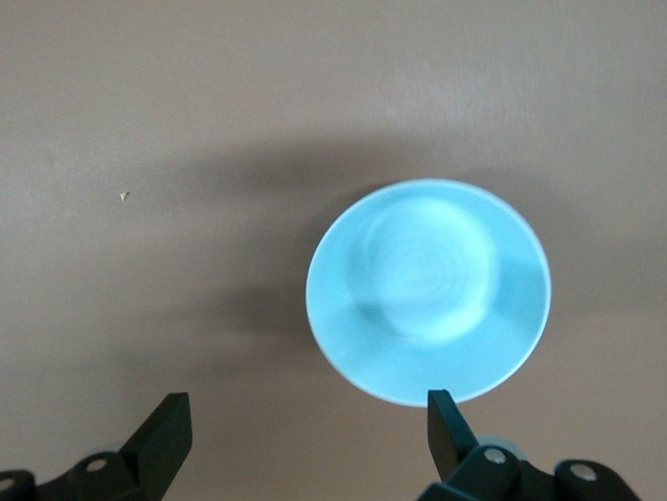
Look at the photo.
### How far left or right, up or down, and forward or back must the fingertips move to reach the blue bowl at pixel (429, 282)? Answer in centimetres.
right 6.9 cm, up 3.1 cm, forward 8.8 cm

